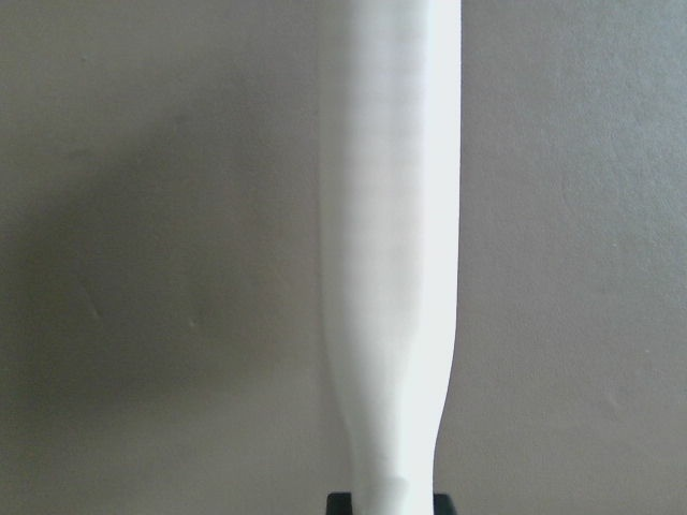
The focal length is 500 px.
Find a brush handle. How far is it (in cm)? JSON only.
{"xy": [390, 53], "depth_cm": 10.4}
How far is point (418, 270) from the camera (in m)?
0.104
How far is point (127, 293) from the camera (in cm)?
23.8
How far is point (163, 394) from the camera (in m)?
0.241
